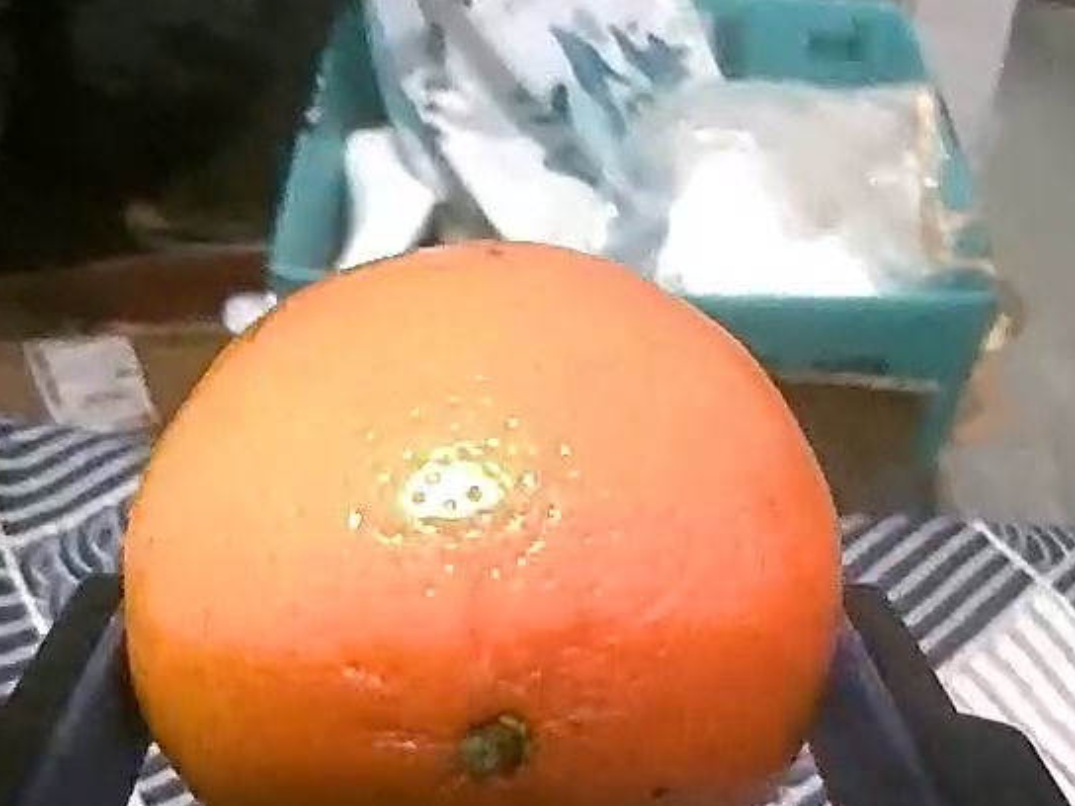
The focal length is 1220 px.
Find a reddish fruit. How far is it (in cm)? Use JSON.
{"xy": [481, 564], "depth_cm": 8.8}
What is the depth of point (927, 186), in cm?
51.4
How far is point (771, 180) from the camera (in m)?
0.588
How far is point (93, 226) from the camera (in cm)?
94.7
